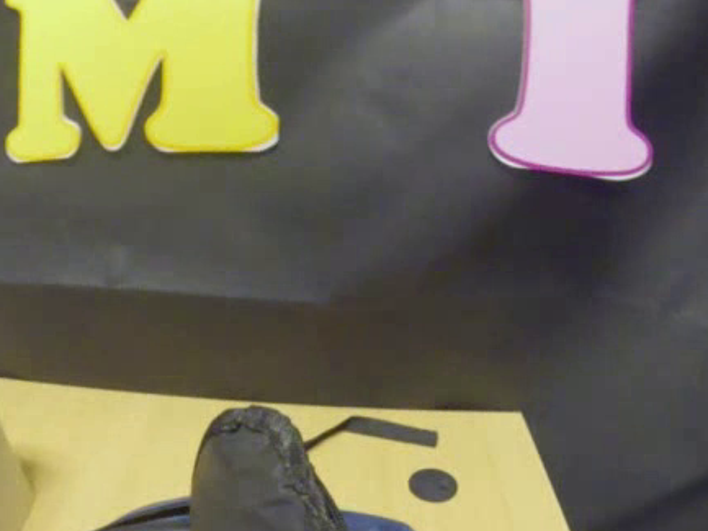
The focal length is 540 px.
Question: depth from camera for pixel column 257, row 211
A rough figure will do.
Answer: 0.58m

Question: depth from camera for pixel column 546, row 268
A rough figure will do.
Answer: 0.58m

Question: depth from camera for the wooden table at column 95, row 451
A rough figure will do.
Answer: 0.57m

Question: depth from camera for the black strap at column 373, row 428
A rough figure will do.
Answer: 0.64m

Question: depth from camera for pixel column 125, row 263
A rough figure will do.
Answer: 0.62m

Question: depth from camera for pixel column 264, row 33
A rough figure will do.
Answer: 0.52m

